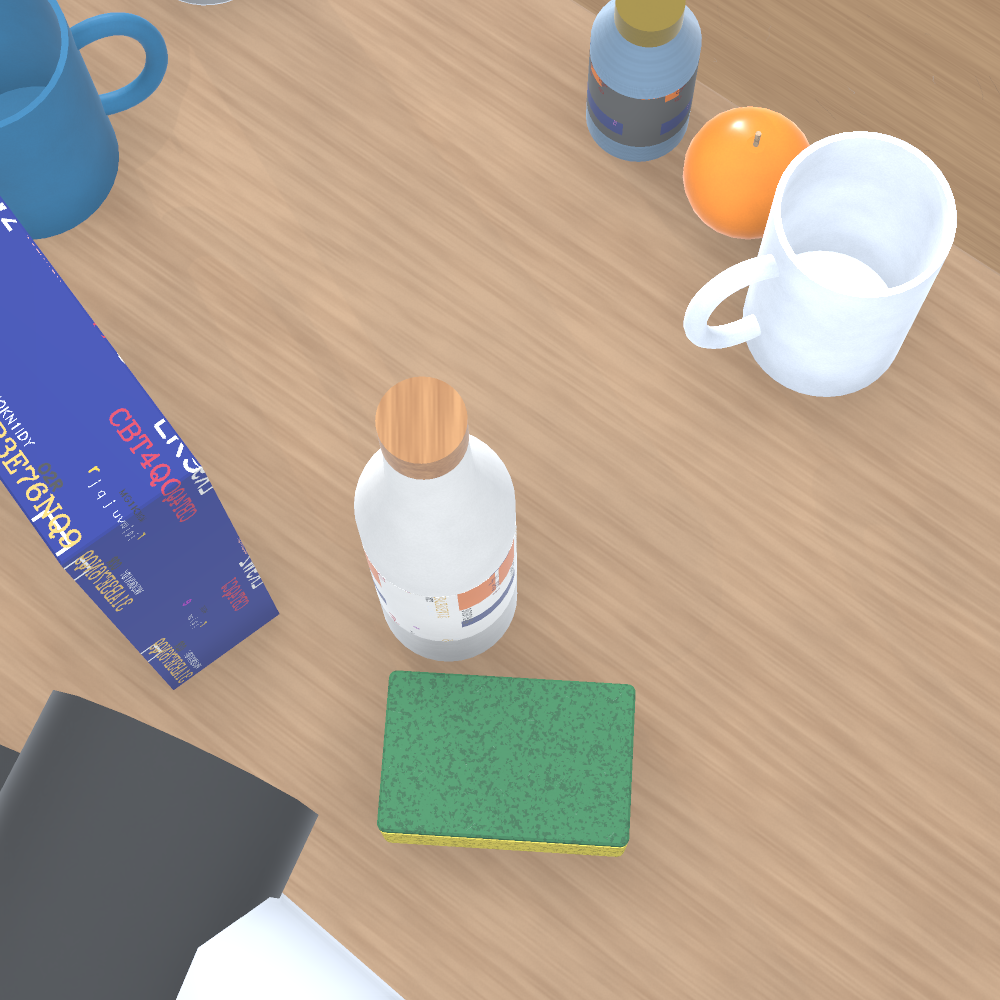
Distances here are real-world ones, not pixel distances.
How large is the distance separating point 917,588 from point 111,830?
0.550 metres

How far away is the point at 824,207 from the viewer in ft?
2.731

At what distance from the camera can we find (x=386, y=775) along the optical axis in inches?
30.36

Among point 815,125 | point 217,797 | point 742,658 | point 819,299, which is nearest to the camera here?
point 217,797

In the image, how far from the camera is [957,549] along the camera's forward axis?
2.750 ft

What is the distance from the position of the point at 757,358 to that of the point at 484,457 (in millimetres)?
222

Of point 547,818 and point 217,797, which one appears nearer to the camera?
point 217,797

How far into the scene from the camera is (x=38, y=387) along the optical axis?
2.106 feet

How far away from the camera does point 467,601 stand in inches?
28.80

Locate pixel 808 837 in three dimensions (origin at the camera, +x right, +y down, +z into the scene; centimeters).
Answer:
(13.1, 14.3, 80.2)

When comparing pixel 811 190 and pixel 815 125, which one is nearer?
pixel 811 190

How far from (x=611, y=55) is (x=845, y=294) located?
0.161 meters

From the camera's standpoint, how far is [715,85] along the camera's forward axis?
159.2 cm

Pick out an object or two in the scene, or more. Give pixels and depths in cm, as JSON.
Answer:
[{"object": "sponge", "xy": [507, 763], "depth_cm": 77.2}]

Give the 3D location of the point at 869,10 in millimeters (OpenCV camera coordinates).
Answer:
(265, -351, 1360)

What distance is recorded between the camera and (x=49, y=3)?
0.808 meters

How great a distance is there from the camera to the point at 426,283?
0.879 meters

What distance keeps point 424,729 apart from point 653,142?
0.975 feet
